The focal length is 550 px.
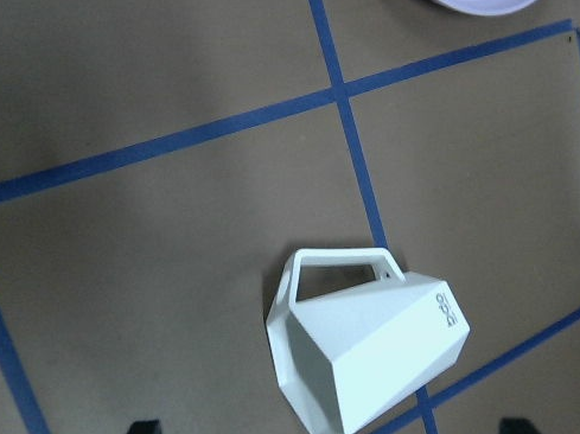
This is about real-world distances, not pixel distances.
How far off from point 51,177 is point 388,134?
0.22 meters

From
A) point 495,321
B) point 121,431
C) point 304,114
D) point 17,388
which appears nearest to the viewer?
point 17,388

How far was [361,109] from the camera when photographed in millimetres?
374

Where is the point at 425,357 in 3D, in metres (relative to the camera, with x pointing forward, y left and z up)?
(0.319, -0.079, -0.082)

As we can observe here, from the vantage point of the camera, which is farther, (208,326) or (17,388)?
(208,326)

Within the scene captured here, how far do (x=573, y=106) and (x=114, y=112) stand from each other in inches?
14.59

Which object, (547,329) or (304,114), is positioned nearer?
(304,114)

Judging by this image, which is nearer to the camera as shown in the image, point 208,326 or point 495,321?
point 208,326

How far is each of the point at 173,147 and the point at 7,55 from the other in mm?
96

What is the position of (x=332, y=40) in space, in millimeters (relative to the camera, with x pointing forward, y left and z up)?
(362, -28, 116)

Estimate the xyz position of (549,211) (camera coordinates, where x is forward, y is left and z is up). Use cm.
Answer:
(45.5, -21.6, 0.4)

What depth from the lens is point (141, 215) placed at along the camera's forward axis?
316mm

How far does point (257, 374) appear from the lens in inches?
13.82

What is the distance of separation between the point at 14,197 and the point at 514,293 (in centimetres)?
36.8

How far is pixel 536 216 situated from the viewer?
0.45 meters

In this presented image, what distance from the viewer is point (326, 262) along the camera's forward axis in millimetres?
359

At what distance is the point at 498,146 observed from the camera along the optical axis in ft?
1.40

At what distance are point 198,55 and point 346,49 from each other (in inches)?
4.01

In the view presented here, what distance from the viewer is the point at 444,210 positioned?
0.41 metres

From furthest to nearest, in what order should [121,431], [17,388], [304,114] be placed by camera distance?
1. [304,114]
2. [121,431]
3. [17,388]

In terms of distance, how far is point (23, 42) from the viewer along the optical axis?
0.29m

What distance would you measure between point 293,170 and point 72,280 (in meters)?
0.15

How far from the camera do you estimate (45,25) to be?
291mm
